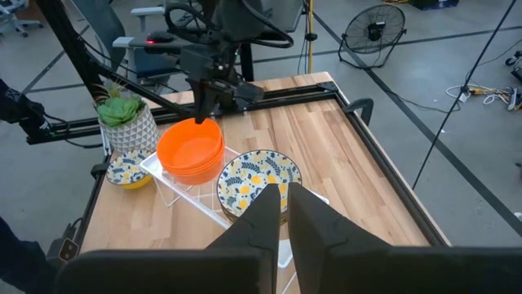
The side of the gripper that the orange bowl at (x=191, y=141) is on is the left.
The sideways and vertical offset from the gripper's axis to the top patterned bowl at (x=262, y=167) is 0.5 centimeters left and 12.5 centimeters down.
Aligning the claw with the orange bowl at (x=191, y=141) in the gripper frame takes 14.5 centimeters left and 11.7 centimeters down.
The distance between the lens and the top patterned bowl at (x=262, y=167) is 43.1 centimeters.
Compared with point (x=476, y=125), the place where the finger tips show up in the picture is lower.
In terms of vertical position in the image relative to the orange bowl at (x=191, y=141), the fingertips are further down.
